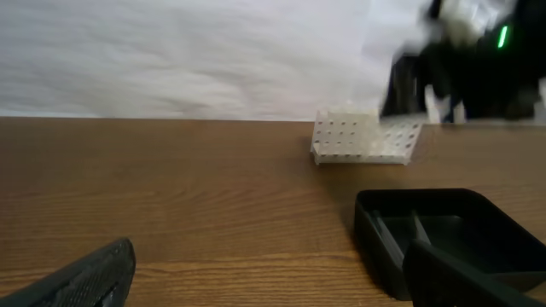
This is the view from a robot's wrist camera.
How far am I from the green light near (505, 28), measured at the fingertips?
A: 25.8 centimeters B: 12.6 centimeters C: 53.0 centimeters D: 108.9 centimeters
A
